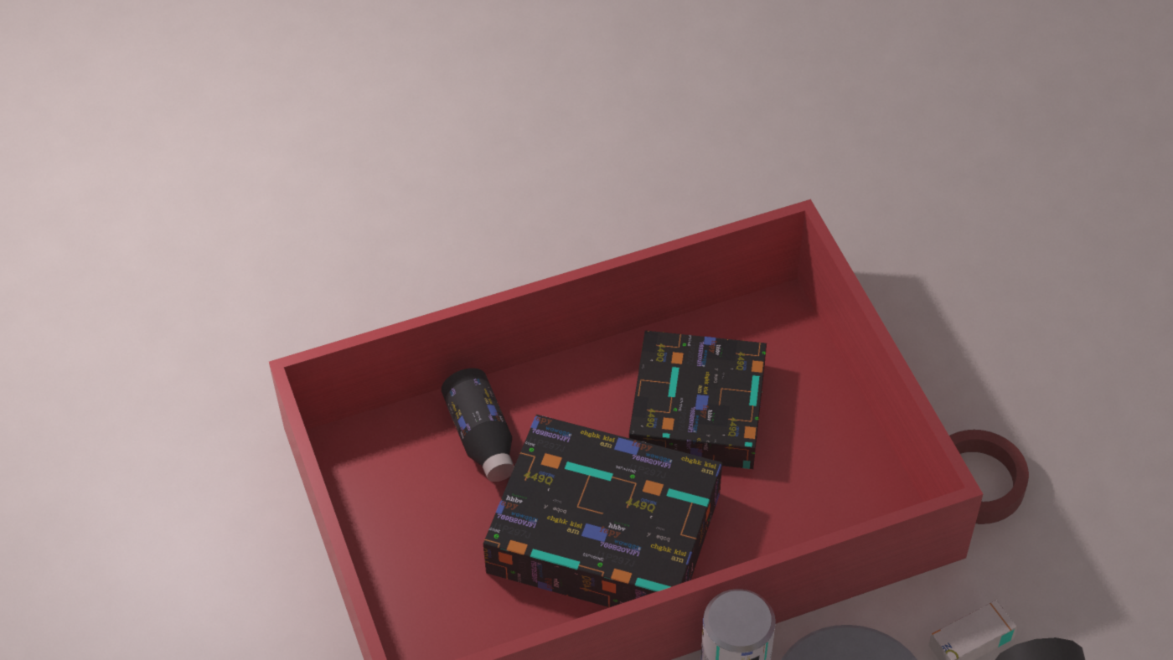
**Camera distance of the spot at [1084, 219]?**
about 2.31m

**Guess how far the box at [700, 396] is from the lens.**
about 2.11m

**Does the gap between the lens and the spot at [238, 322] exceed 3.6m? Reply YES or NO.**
NO

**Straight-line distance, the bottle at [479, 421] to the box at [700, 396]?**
about 0.23m

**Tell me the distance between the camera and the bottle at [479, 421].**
about 2.09m

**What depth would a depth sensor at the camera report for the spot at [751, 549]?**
about 2.05m

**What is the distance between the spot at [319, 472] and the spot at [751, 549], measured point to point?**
about 0.44m

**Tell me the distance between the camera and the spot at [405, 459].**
about 2.12m

